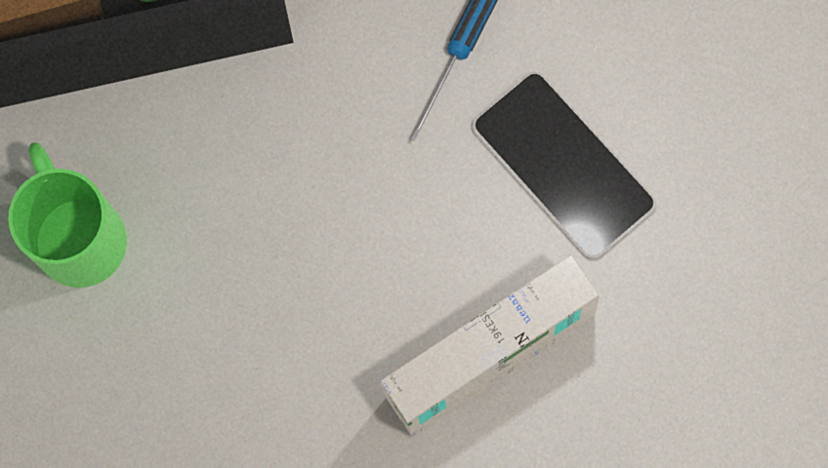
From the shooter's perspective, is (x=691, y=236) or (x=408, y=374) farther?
(x=691, y=236)

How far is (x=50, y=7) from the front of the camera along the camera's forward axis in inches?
67.37

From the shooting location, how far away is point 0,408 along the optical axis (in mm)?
1733

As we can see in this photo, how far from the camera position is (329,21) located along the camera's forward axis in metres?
1.790

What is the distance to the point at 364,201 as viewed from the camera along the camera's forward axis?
175.7 centimetres

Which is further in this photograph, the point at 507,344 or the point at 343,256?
the point at 343,256

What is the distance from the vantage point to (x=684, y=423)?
170.8cm

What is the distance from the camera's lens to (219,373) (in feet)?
5.680

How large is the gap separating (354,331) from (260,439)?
115 millimetres

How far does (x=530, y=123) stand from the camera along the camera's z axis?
175.6cm

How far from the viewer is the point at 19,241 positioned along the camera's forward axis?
5.451 ft

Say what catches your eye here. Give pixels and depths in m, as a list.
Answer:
- phone (563, 165): 1.748 m
- box (491, 345): 1.633 m

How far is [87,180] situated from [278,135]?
179mm

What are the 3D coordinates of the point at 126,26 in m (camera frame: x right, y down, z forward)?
(-0.222, -0.160, 1.670)

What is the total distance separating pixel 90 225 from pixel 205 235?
9.4 centimetres

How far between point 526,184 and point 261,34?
24.6cm

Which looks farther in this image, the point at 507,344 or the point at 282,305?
the point at 282,305

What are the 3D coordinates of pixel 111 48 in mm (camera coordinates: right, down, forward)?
(-238, -146, 1702)
